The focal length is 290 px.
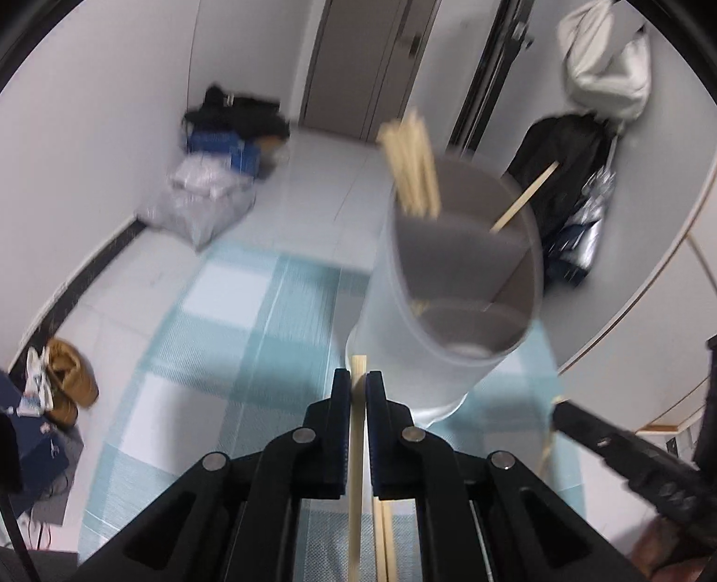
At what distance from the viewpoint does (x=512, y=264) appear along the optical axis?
0.207 meters

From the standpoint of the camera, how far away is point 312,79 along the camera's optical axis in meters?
1.961

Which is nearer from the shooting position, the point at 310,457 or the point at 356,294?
the point at 310,457

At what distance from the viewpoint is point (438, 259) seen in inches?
8.07

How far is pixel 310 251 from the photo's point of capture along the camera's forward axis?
1.055 metres

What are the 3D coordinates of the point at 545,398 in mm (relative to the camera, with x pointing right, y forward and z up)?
(236, 286, -130)

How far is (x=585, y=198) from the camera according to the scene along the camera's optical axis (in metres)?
0.380

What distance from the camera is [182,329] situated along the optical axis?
0.238m

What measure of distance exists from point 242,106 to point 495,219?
1.245 metres

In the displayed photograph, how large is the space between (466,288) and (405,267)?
59 millimetres

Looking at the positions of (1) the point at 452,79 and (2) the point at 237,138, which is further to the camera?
(1) the point at 452,79

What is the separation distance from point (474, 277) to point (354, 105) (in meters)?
2.458

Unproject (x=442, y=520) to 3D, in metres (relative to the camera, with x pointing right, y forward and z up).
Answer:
(0.019, 0.047, -0.050)

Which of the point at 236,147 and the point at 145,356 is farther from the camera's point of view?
the point at 236,147

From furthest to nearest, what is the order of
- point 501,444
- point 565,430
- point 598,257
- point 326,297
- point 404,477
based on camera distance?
point 598,257
point 326,297
point 501,444
point 565,430
point 404,477

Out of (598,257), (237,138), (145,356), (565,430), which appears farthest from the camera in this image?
(237,138)

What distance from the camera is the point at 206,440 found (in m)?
0.177

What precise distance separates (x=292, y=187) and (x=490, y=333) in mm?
1400

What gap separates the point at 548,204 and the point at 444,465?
20.79 inches

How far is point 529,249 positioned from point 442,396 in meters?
0.131

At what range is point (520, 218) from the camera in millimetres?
201

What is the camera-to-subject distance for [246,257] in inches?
13.05

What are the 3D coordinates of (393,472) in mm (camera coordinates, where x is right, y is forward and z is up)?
(10, 71, -52)
